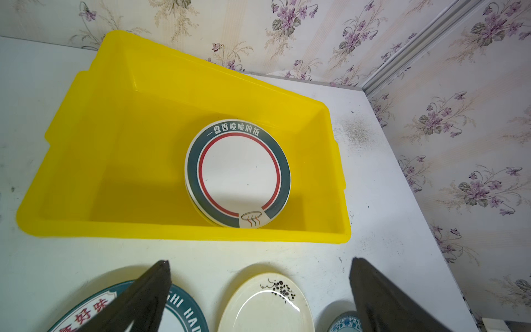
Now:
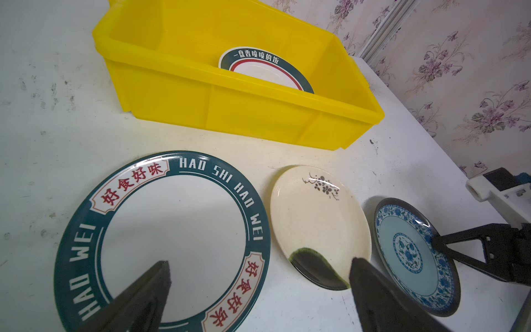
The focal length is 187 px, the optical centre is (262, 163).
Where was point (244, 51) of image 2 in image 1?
[221, 125]
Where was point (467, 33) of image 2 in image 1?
[475, 98]
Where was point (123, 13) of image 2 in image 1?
[61, 162]
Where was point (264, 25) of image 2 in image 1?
[247, 94]
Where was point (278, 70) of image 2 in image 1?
[257, 144]
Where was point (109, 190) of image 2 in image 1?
out of view
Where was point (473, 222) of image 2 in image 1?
[429, 304]
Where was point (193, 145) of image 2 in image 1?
[150, 254]
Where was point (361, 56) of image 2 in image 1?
[363, 87]
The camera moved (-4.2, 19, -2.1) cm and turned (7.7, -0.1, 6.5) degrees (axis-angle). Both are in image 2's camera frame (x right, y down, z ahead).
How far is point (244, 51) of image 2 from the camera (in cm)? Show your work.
In image 1: (221, 125)
Lens distortion: small, but non-square pixels can throw off triangulation
Depth by eye ~ 35.2 cm
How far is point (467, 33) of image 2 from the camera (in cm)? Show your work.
In image 1: (475, 98)
Lens distortion: small, but non-square pixels can throw off triangulation
Depth by eye ~ 53.2 cm
